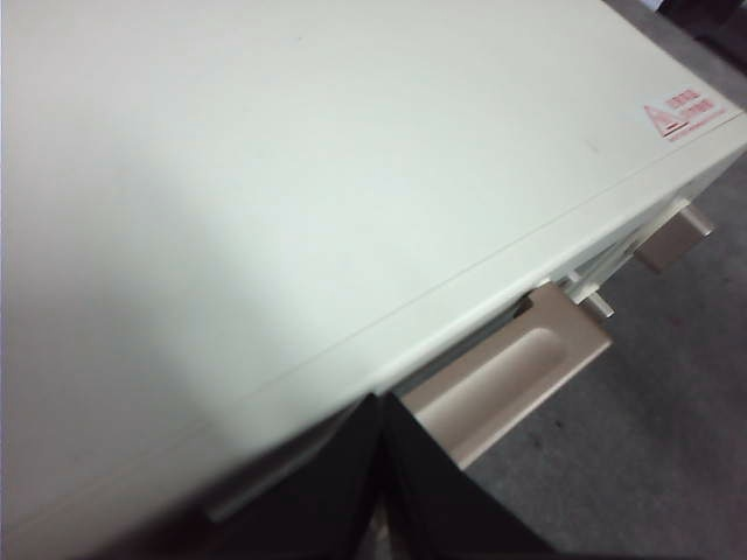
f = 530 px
How far are you from the handle located at column 479, row 397? Measure from the fingertips.
2.9 cm
